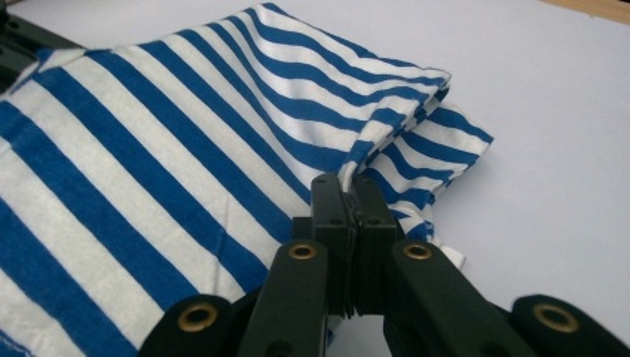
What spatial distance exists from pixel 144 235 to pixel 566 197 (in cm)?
18.1

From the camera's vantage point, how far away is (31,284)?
0.252ft

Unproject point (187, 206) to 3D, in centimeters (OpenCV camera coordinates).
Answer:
(-3.6, 0.8, 9.2)

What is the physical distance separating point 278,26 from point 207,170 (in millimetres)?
124

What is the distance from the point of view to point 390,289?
2.80 inches

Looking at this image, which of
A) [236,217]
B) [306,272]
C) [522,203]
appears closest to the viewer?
[306,272]

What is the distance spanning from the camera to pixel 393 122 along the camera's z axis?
5.33 inches

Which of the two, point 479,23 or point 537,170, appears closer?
point 537,170

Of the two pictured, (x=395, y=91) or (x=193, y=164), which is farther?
(x=395, y=91)

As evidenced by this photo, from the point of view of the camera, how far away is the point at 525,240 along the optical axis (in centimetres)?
14.1

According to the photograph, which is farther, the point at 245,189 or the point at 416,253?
the point at 245,189

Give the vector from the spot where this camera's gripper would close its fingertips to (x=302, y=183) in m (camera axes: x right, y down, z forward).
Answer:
(-0.014, -0.005, 0.018)

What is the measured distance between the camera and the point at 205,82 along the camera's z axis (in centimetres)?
12.8

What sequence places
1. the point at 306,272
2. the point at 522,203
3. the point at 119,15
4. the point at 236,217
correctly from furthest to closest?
the point at 119,15
the point at 522,203
the point at 236,217
the point at 306,272

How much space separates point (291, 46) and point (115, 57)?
0.10 meters

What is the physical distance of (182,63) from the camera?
0.409 ft

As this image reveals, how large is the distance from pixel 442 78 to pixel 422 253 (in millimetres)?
118

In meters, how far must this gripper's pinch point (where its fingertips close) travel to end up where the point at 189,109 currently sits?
0.06

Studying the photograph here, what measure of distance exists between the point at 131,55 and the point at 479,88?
189 mm

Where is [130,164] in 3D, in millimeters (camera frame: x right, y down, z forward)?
(-53, -4, 93)

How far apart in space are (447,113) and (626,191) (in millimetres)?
93

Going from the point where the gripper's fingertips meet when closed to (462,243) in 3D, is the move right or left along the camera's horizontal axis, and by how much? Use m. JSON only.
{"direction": "right", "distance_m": 0.055}

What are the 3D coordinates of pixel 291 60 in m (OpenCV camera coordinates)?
(-0.012, -0.066, 0.180)

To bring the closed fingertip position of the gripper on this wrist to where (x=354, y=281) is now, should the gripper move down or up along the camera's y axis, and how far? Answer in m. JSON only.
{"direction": "down", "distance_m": 0.020}

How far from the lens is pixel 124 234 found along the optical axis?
85mm

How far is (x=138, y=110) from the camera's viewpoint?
101mm

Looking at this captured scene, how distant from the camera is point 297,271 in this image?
0.208 ft
